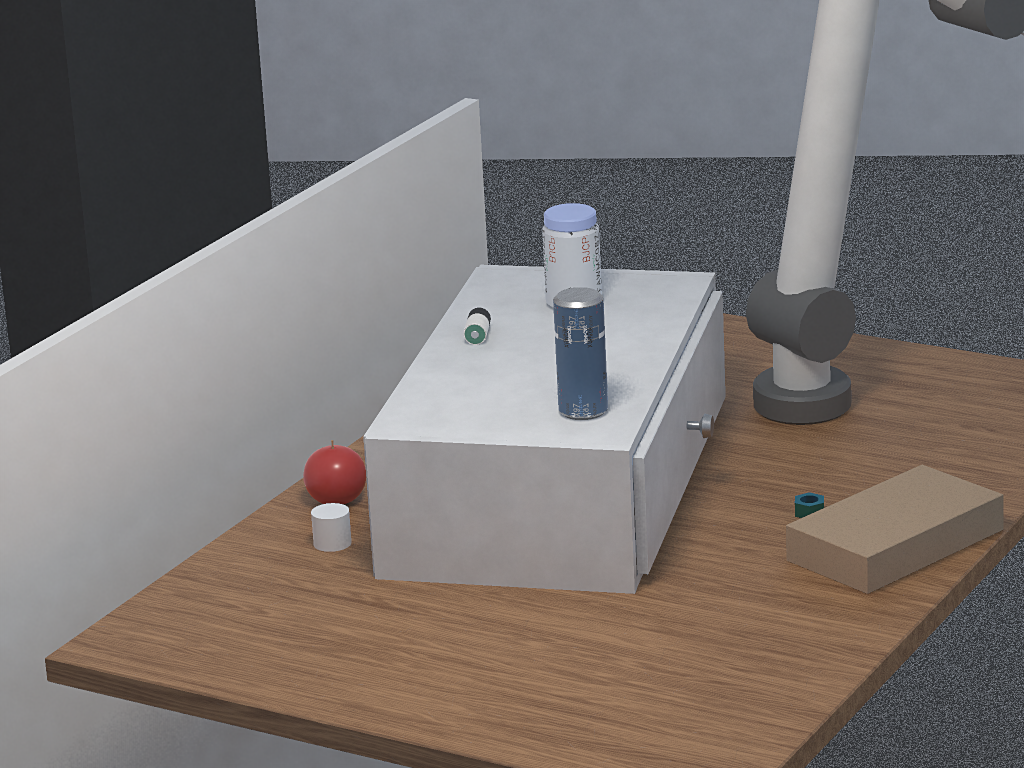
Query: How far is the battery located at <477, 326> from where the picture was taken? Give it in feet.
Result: 12.4 feet
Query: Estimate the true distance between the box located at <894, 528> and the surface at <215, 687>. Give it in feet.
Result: 2.4 feet
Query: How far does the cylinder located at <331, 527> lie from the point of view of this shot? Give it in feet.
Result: 12.1 feet
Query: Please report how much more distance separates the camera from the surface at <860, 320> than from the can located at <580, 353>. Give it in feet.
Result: 7.9 feet
